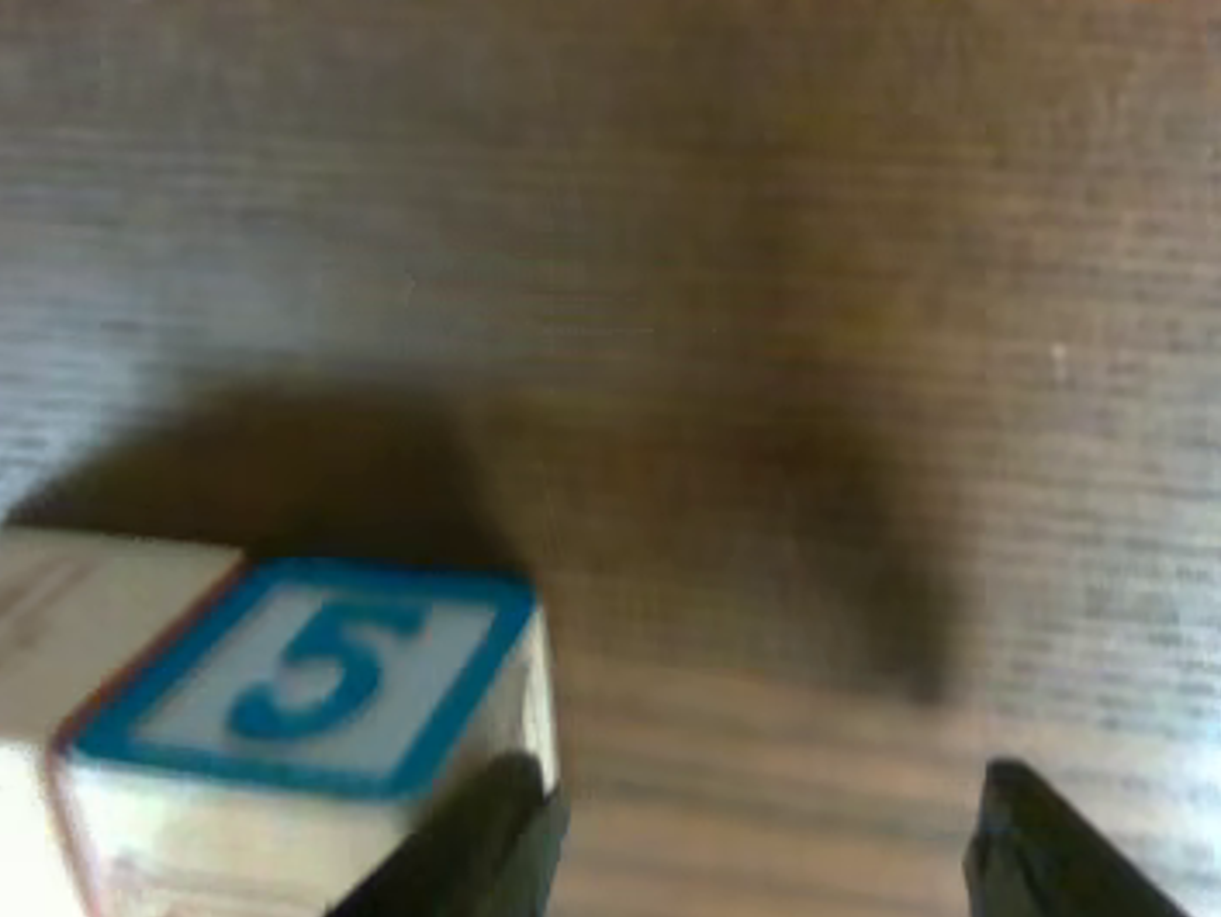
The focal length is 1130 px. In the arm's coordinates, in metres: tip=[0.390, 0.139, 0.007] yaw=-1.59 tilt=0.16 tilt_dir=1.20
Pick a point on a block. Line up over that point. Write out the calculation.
Block: pixel (77, 766)
Spot straight below the gripper: (775, 713)
Error right in the image: about -0.048 m
Error up in the image: about 0.011 m, after correcting for the viewing angle (in raw pixels, the point is below the landing spot)
Image right, in the arm's axes = (cos(yaw), sin(yaw)) = (cos(-1.59), sin(-1.59)) = (-0.019, -1.000)
Image up, in the arm's axes = (-sin(yaw), cos(yaw)) = (1.000, -0.019)
Move = error right * image right + error up * image up = -0.048 * (-0.019, -1.000) + 0.011 * (1.000, -0.019) = (0.012, 0.048) m
New position = tip + move = (0.390, 0.139) + (0.012, 0.048) = (0.402, 0.187) m
Length of the move = sqrt(0.012^2 + 0.048^2) = 0.049 m
Lined up before the move (within 0.02 m)? 0.049 >= 0.02, so no
